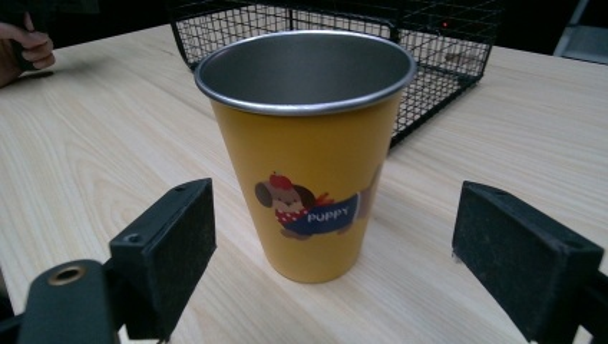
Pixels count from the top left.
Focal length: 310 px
Say the depth of pixel (x=70, y=238). Use centimeters. A rough figure will do.
20 centimeters.
Say the depth of pixel (x=366, y=72). Use centimeters. A rough figure will do.
15 centimeters.
Say the depth of pixel (x=475, y=172). Use centimeters. A rough figure will do.
24 centimeters.
Say the depth of pixel (x=466, y=162). Use centimeters. A rough figure will do.
25 centimeters.
Say the depth of pixel (x=524, y=78). Use centimeters. A rough figure will do.
37 centimeters.
Say the depth of pixel (x=126, y=39). Use centimeters. A rough figure will do.
58 centimeters.
Give me the range from the camera to pixel (x=122, y=76). Use centimeters. A rough figure will do.
43 centimeters.
distance from pixel (x=466, y=162) to pixel (x=126, y=39) in centimeters? A rough figure will do.
61 centimeters.
